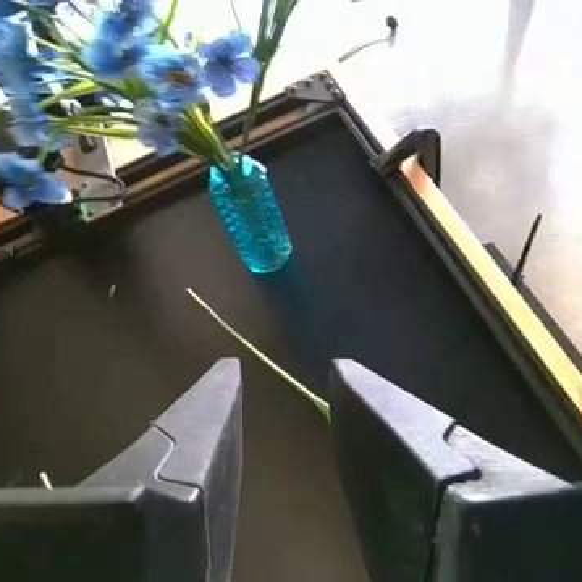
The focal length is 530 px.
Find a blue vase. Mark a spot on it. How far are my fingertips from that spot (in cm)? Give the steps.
Where the fingertips would meet: at (296, 381), depth: about 10.9 cm
Blue vase: at (241, 186), depth: about 45.9 cm
Forward = object depth - fingertip depth = 45.9 - 10.9 = 35.0 cm
Right of the fingertips: about -1.4 cm
Down from the fingertips: about -11.0 cm
Distance = sqrt(forward^2 + right^2 + down^2) = sqrt(35.0^2 + (-1.4)^2 + (-11.0)^2) = 36.7 cm
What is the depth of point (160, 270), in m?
0.593
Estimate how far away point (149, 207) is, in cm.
64.1
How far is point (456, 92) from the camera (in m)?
1.763
